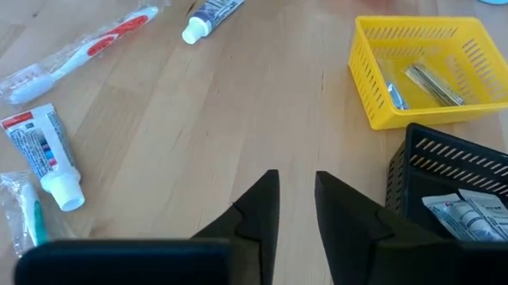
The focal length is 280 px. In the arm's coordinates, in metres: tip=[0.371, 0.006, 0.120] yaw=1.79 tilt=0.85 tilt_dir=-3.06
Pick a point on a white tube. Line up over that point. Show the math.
White tube: at (33, 128)
Going straight down, the gripper lands at: (261, 234)
Error right in the image ≈ -0.191 m
Error up in the image ≈ 0.076 m
Image right, in the arm's axes = (cos(yaw), sin(yaw)) = (cos(1.79), sin(1.79)) = (-0.217, 0.976)
Image up, in the arm's axes = (-sin(yaw), cos(yaw)) = (-0.976, -0.217)
Move = error right * image right + error up * image up = -0.191 * (-0.217, 0.976) + 0.076 * (-0.976, -0.217) = (-0.033, -0.203) m
Goal = tip + move = (0.371, 0.006) + (-0.033, -0.203) = (0.338, -0.197) m
Length of the move = sqrt((-0.033)^2 + (-0.203)^2) = 0.206 m
Lined up before moving (within 0.02 m)? 0.206 >= 0.02, so no
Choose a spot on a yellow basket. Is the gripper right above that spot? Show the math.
Yellow basket: at (448, 39)
Going straight down, the gripper lands at: (261, 234)
Error right in the image ≈ 0.208 m
Error up in the image ≈ 0.214 m
Image right, in the arm's axes = (cos(yaw), sin(yaw)) = (cos(1.79), sin(1.79)) = (-0.217, 0.976)
Image up, in the arm's axes = (-sin(yaw), cos(yaw)) = (-0.976, -0.217)
Move = error right * image right + error up * image up = 0.208 * (-0.217, 0.976) + 0.214 * (-0.976, -0.217) = (-0.254, 0.157) m
Goal = tip + move = (0.371, 0.006) + (-0.254, 0.157) = (0.117, 0.163) m
Length of the move = sqrt((-0.254)^2 + 0.157^2) = 0.299 m
Lined up (within 0.02 m)? 0.299 >= 0.02, so no
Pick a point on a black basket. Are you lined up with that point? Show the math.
Black basket: at (440, 164)
Going straight down, the gripper lands at: (261, 234)
Error right in the image ≈ 0.166 m
Error up in the image ≈ 0.064 m
Image right, in the arm's axes = (cos(yaw), sin(yaw)) = (cos(1.79), sin(1.79)) = (-0.217, 0.976)
Image up, in the arm's axes = (-sin(yaw), cos(yaw)) = (-0.976, -0.217)
Move = error right * image right + error up * image up = 0.166 * (-0.217, 0.976) + 0.064 * (-0.976, -0.217) = (-0.098, 0.148) m
Goal = tip + move = (0.371, 0.006) + (-0.098, 0.148) = (0.273, 0.154) m
Length of the move = sqrt((-0.098)^2 + 0.148^2) = 0.178 m
Lined up (within 0.02 m)? 0.178 >= 0.02, so no
